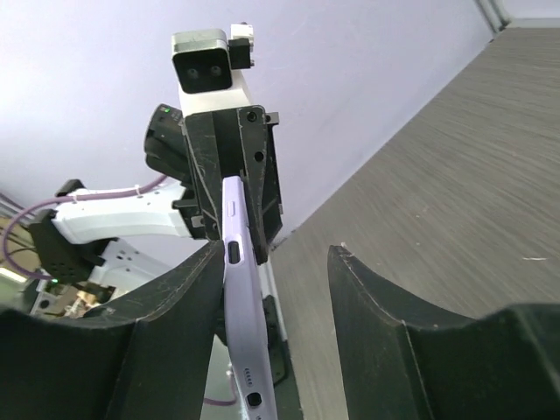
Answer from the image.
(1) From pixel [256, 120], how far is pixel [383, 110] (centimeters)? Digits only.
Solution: 61.0
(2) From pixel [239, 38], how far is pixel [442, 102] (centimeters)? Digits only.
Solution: 56.8
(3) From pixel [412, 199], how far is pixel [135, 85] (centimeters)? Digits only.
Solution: 57.9
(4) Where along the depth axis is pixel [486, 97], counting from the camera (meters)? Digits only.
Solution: 0.606
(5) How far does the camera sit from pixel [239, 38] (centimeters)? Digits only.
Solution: 26.4
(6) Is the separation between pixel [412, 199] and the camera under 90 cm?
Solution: Yes.
